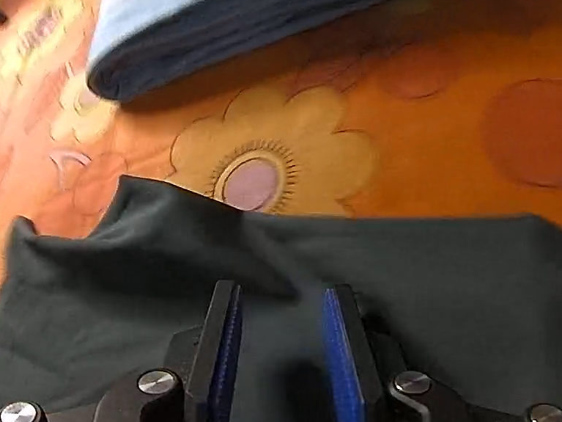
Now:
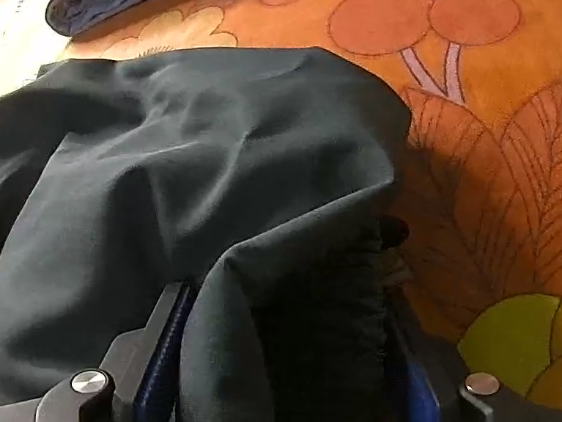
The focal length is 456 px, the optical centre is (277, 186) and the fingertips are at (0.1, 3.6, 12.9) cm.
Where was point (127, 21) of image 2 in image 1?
[199, 93]
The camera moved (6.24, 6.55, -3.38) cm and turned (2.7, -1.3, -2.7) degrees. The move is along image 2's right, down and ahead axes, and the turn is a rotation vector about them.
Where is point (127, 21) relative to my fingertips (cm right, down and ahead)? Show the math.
Match in image 1: (199, 93)
Lens distortion: too large to triangulate
Depth ≈ 26.4 cm
Right of the camera ≈ -9.5 cm
Down from the camera ≈ -10.4 cm
From the fingertips = (right, down, depth) - fingertips = (-9.5, -10.4, 26.4) - (0.1, 3.6, 12.9) = (-9.6, -14.0, 13.5) cm
Would the fingertips close on that exact spot? no
